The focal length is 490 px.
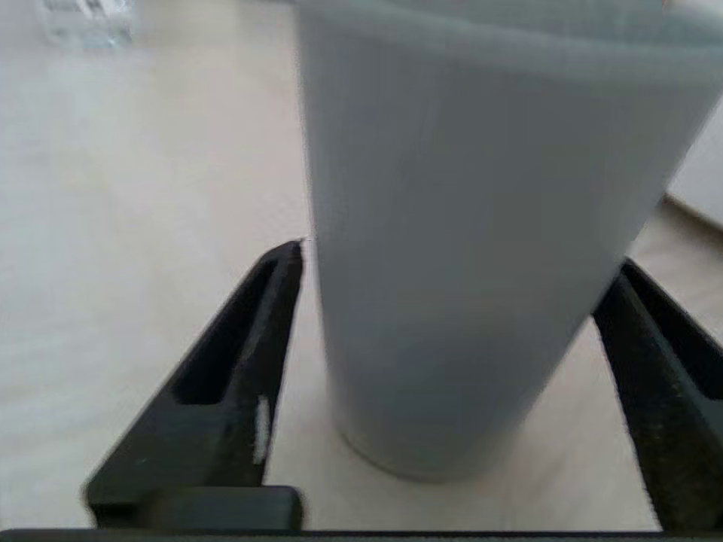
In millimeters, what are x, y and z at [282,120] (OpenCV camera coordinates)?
(-52, -100, 332)

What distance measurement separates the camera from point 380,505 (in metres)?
0.132

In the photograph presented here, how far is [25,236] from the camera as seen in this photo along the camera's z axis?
22.1cm

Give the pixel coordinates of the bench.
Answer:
[103, 263]

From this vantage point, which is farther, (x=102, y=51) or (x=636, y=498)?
(x=102, y=51)

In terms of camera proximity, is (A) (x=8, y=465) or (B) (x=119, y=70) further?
(B) (x=119, y=70)

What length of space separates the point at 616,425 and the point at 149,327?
16.4 centimetres

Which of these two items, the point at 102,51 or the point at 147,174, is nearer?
the point at 147,174

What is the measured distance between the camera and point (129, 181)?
0.263 metres

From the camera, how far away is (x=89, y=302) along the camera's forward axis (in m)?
0.191

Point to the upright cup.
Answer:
(488, 248)

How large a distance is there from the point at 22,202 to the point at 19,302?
7.5 centimetres

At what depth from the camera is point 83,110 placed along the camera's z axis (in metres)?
0.328

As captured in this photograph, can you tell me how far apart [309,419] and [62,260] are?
13.0cm

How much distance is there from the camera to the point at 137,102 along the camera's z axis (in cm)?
34.5

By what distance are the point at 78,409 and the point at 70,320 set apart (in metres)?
0.041

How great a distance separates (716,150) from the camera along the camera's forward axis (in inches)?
9.04

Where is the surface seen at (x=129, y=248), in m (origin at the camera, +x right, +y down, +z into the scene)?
(-0.099, -0.009, 0.217)

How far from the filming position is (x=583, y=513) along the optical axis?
131mm
